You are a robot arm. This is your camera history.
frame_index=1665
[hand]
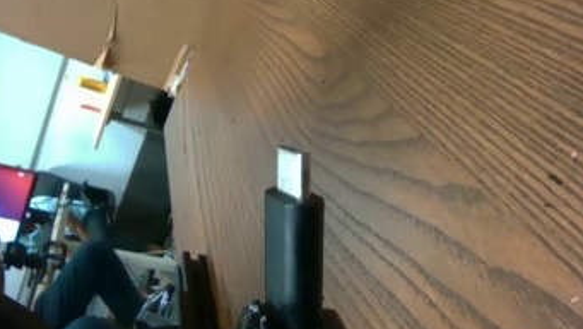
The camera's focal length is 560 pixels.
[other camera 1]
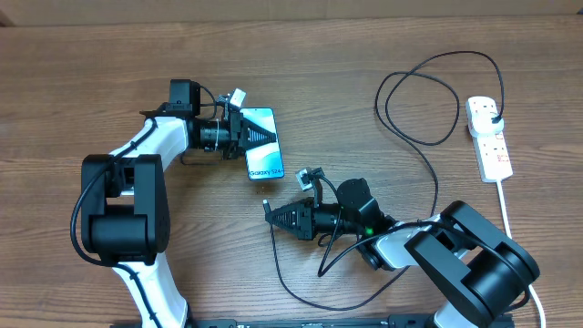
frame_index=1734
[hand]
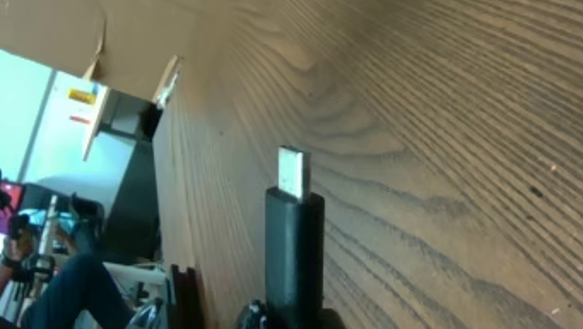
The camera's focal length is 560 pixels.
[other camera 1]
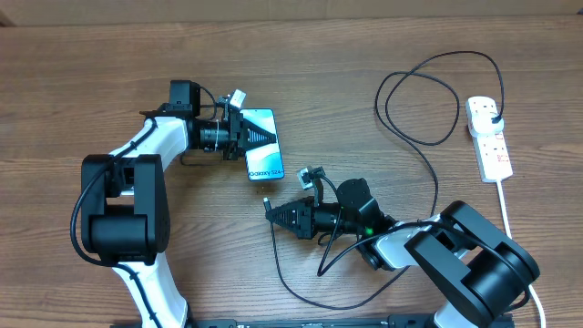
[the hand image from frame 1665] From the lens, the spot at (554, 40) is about 0.18 metres away.
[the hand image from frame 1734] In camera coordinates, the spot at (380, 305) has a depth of 0.23 metres.
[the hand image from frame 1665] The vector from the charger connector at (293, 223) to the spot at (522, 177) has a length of 0.12 metres.
